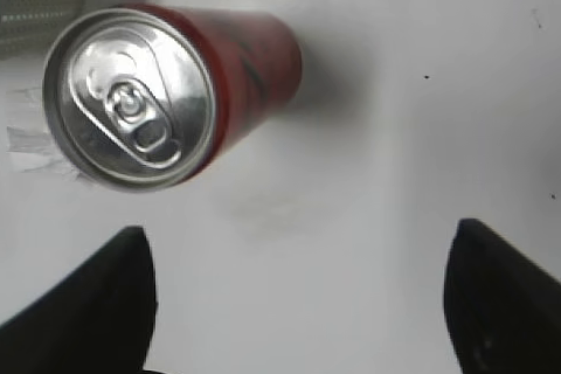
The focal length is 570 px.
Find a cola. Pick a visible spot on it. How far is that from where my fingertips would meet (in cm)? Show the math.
Where the fingertips would meet: at (302, 272), depth: about 12.1 cm
Cola: at (159, 91), depth: about 16.8 cm
Ahead = object depth - fingertip depth = 16.8 - 12.1 = 4.7 cm
Right of the fingertips: about -4.2 cm
Down from the fingertips: about -4.3 cm
Straight-line distance = sqrt(ahead^2 + right^2 + down^2) = sqrt(4.7^2 + (-4.2)^2 + (-4.3)^2) = 7.6 cm
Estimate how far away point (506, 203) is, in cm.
29.8
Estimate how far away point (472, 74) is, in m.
0.287
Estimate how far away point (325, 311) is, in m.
0.329
